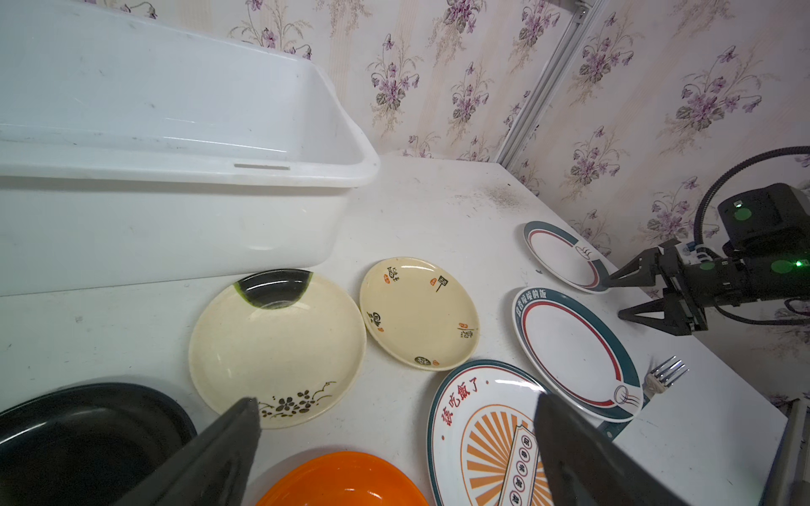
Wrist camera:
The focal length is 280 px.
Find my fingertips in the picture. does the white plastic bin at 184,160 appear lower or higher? higher
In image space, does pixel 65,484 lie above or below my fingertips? below
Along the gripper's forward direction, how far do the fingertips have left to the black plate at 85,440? 5.5 centimetres
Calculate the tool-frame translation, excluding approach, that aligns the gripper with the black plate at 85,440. 20.3 centimetres to the left and 9.9 centimetres down
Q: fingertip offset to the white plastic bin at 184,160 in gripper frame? 14.3 centimetres to the left, 5.2 centimetres up and 13.6 centimetres forward
